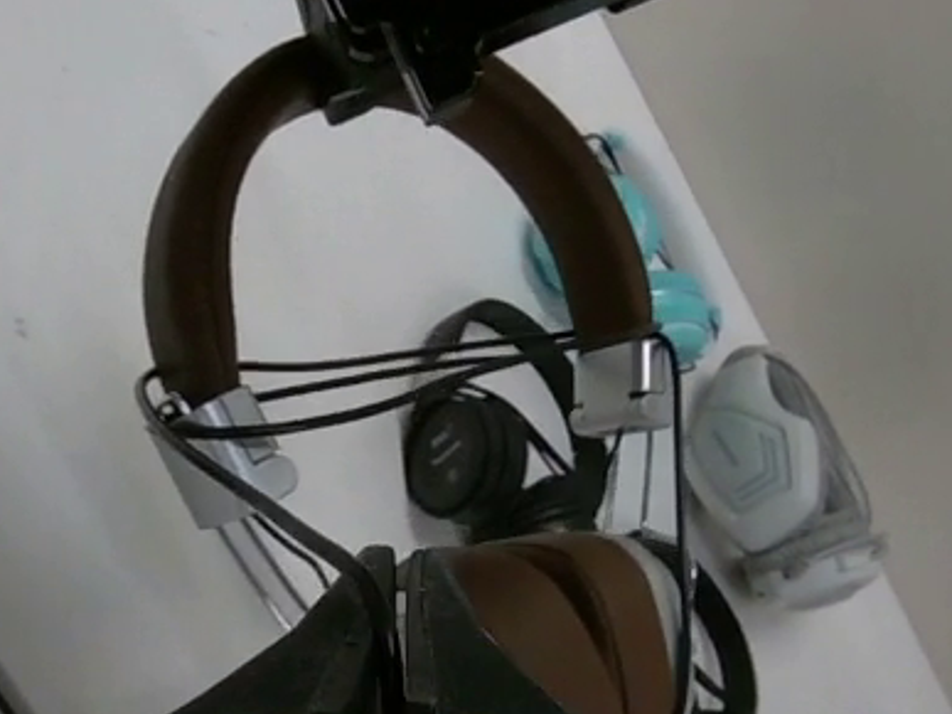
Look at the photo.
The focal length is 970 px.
To get my fingers lined up with the brown ear cup seen at (x=579, y=624), which way and how far do I move sideways?
=> 41mm right
Is the headband seen at (x=220, y=183) leftward or rightward of the gripper?
=> left
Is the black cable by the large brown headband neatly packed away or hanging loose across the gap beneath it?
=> The cable is hanging loose, with several strands stretching across the gap.
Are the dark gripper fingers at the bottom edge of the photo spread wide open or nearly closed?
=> Nearly closed
what's the forward distance to the headband seen at (x=220, y=183) from the fingertips along the approach axis
=> 103mm
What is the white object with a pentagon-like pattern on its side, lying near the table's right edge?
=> A pair of headphones
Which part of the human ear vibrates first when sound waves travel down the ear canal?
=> The eardrum
